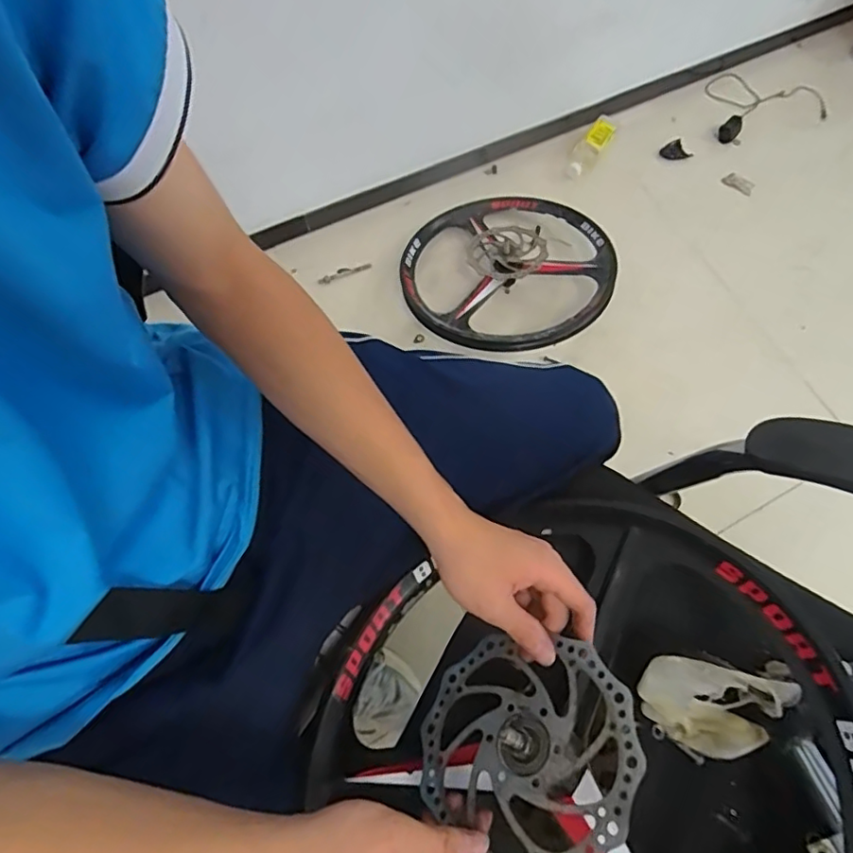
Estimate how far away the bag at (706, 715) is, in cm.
45.4
